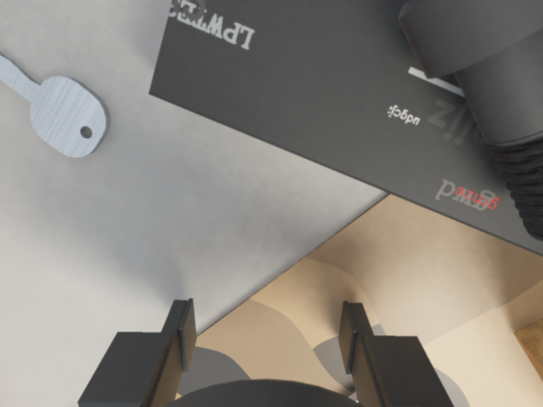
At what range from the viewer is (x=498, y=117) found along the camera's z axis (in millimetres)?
62

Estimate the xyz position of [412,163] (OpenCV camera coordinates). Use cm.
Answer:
(3.4, -1.0, 8.2)

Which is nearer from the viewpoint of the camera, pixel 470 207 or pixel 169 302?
pixel 470 207

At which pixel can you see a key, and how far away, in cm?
(60,109), 10.4 cm

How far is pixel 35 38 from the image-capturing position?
101 mm

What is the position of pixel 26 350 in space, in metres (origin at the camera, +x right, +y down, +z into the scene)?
(-0.103, 0.062, 0.142)

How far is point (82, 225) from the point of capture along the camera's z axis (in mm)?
120

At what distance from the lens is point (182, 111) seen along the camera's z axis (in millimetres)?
105

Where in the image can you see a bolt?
[492,81]

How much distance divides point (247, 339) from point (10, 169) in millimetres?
104

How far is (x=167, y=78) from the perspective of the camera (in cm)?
8.0

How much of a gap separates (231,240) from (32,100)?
3.01 inches

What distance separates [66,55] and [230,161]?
0.058m

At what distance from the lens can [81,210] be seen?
0.118m

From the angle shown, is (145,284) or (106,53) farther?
(145,284)

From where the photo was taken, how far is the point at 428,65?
0.062 meters

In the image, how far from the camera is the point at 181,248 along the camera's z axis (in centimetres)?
12.0

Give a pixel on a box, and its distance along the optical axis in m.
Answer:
(338, 99), 0.079 m

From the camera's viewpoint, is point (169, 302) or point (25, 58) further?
point (169, 302)

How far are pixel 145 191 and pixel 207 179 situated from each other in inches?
0.87
